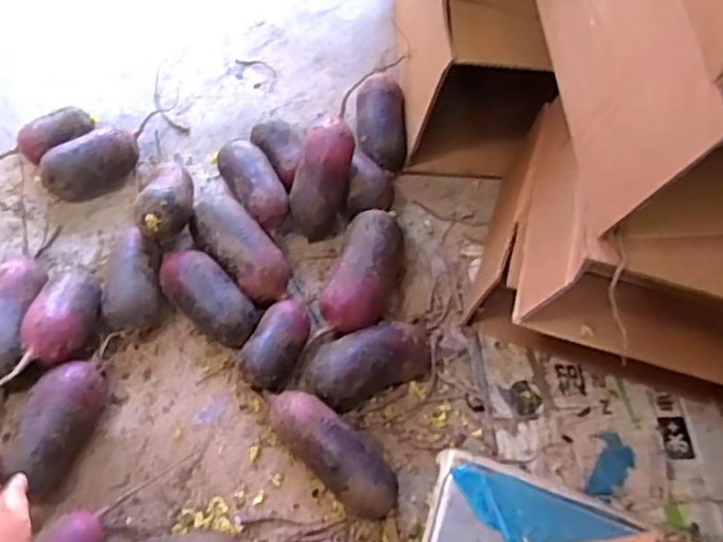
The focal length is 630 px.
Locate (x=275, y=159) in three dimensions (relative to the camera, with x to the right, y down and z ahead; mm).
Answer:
(-106, -134, 747)

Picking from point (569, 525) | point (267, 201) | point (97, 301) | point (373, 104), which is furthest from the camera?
point (373, 104)

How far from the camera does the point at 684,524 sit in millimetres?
646

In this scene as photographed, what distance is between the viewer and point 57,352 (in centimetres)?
56.2

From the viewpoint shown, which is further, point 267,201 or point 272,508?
point 267,201

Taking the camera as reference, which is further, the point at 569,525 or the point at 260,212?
the point at 260,212

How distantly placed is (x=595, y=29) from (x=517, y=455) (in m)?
0.399

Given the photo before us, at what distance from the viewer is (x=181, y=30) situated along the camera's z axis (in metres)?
0.874

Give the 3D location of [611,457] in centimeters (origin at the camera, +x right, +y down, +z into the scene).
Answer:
(24.3, 18.5, 66.7)

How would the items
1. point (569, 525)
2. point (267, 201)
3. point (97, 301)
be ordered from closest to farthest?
point (569, 525) < point (97, 301) < point (267, 201)

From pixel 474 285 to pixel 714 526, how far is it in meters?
0.319

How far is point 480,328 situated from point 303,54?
1.503 ft

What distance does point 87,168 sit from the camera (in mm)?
692

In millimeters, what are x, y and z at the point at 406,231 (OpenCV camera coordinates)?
(51, -49, 775)

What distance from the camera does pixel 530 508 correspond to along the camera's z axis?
0.544 meters

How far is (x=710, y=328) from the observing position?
0.593 m

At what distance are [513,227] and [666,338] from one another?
0.167m

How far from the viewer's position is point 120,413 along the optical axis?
611mm

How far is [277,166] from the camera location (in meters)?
0.743

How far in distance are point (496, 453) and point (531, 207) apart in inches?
9.70

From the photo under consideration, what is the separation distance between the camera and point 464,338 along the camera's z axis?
2.330ft

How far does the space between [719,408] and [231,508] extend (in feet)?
1.688

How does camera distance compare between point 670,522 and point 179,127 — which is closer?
point 670,522
